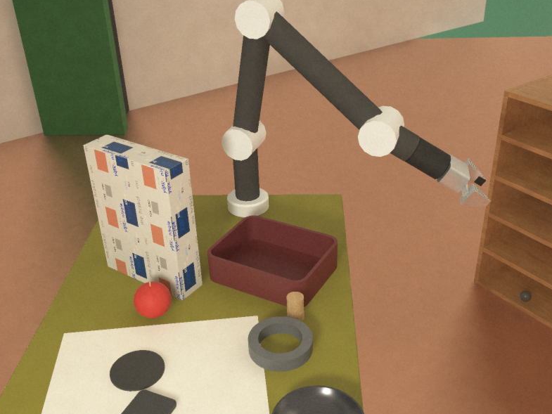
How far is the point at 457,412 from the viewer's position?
1.816 m

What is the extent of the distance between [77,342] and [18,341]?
1178 millimetres

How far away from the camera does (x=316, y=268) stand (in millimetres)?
1175

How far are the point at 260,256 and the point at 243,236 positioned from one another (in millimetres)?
62

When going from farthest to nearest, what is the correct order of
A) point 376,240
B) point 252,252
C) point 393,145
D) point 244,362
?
point 376,240 > point 252,252 > point 393,145 > point 244,362

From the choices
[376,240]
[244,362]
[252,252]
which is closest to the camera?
[244,362]

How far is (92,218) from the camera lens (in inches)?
111.62

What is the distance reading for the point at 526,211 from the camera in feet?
7.149

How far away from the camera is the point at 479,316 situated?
2174mm

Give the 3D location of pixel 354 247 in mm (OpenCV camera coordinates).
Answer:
(320, 167, 2566)

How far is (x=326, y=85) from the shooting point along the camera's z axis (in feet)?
3.989

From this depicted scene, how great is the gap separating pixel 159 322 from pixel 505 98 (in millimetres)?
1369

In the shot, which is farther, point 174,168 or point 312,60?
point 312,60

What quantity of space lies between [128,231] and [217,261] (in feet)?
0.594

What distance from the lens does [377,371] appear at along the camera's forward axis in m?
1.965

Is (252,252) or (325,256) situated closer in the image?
(325,256)

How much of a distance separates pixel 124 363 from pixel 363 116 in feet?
2.064

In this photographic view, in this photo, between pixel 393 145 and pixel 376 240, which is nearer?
pixel 393 145

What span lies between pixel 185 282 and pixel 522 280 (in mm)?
1568

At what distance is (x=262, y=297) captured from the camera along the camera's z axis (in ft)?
3.929

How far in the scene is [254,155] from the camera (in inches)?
55.54

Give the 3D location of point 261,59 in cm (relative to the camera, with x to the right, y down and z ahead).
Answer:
(-2.9, -30.2, 127.9)

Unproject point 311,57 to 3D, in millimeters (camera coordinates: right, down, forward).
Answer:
(70, -290, 1215)
